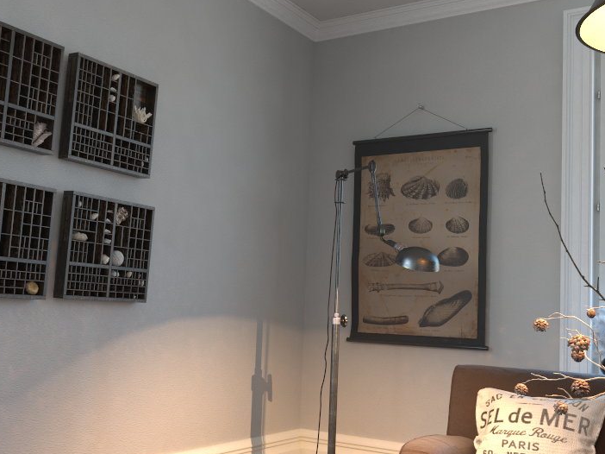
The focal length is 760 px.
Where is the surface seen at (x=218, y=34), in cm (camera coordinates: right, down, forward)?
(-42, -96, 383)

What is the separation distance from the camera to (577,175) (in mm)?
3789

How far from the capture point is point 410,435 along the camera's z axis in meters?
4.07

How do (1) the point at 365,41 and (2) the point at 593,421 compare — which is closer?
(2) the point at 593,421

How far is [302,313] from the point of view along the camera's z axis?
4467 millimetres

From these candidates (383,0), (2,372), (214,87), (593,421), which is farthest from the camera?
(383,0)

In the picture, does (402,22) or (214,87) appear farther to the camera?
(402,22)

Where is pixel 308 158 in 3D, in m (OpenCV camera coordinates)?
(0.03, -0.41, 4.57)

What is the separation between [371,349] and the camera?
4.25 meters

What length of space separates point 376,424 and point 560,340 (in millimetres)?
1085

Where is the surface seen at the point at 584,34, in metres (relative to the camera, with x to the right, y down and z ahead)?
(0.64, -0.43, 1.79)

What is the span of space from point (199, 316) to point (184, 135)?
33.9 inches

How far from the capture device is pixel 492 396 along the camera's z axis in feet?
10.4

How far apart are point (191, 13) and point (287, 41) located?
0.87 m

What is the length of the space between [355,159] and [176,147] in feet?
4.03

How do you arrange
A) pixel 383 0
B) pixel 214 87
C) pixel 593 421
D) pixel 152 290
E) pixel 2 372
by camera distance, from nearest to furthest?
pixel 2 372 < pixel 593 421 < pixel 152 290 < pixel 214 87 < pixel 383 0

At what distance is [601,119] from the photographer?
150 inches

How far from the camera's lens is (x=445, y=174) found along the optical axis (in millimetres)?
4107

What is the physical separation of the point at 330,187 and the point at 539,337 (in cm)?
143

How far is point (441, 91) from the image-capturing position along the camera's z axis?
4216 millimetres

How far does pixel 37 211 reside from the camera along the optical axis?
2.75 meters

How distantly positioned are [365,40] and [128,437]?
8.55ft

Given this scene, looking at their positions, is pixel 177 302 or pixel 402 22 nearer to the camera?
pixel 177 302
